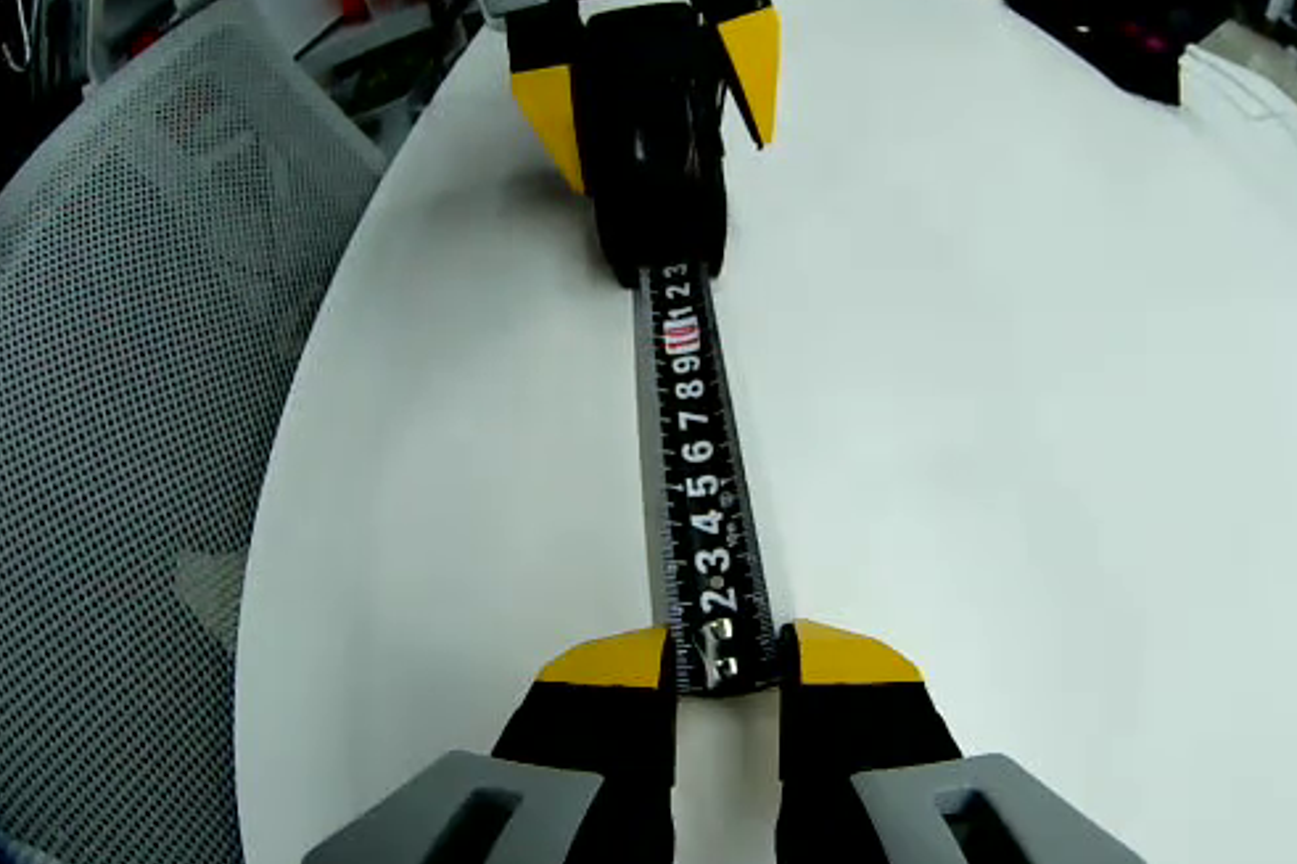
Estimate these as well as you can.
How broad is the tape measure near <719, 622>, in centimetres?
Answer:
2.4 cm.
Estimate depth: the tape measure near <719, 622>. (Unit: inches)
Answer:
4.6 in.
